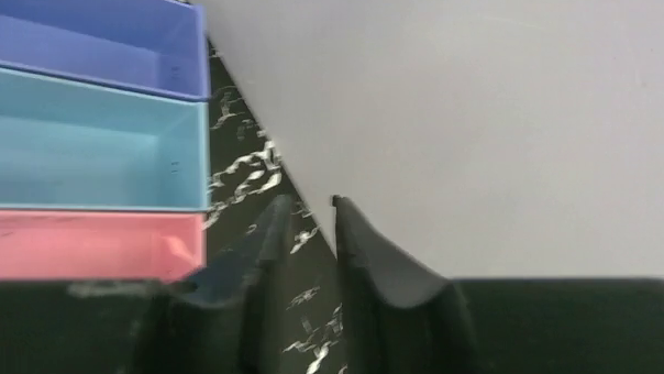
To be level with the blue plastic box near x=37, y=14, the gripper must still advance 18.2 centimeters.
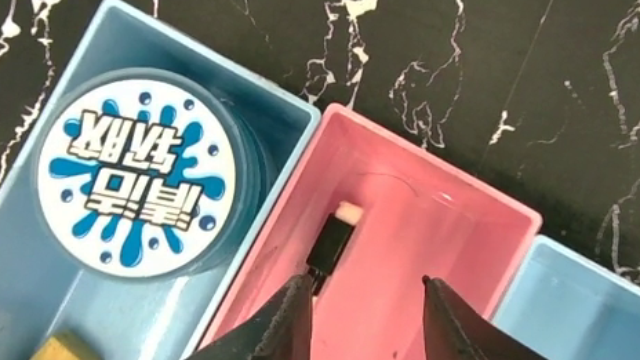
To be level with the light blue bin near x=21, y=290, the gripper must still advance 2.5 centimeters.
